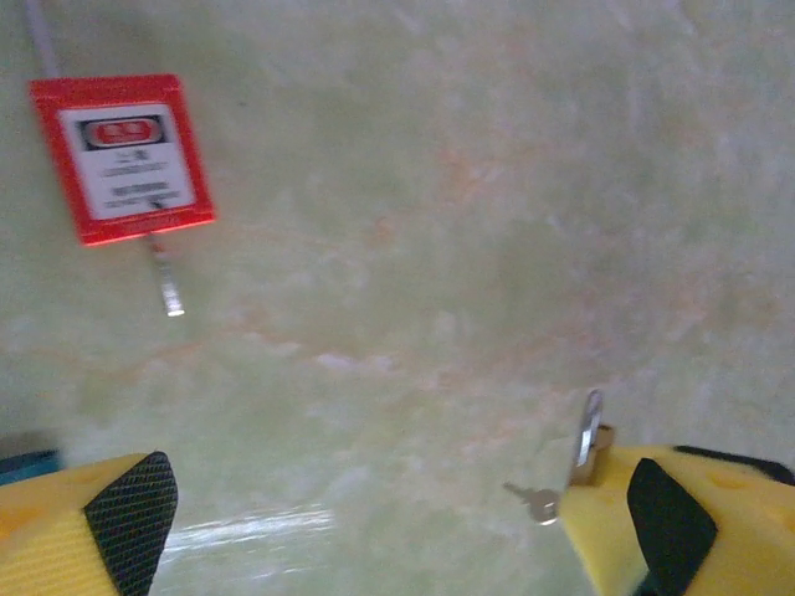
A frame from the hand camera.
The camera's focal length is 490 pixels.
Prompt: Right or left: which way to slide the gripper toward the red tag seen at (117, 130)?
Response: left

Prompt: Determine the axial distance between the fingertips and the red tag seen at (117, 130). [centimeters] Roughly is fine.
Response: around 7 cm

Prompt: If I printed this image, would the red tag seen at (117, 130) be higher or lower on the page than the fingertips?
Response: higher

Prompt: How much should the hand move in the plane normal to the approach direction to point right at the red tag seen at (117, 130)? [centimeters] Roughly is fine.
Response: left 8 cm; up 5 cm

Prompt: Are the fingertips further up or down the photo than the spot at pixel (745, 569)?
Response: up

